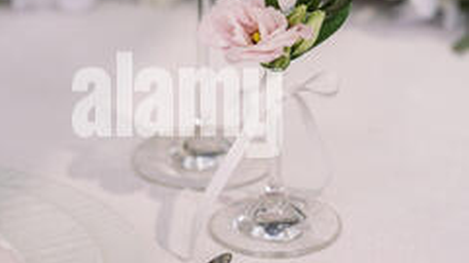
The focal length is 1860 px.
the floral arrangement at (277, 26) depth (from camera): 861 mm
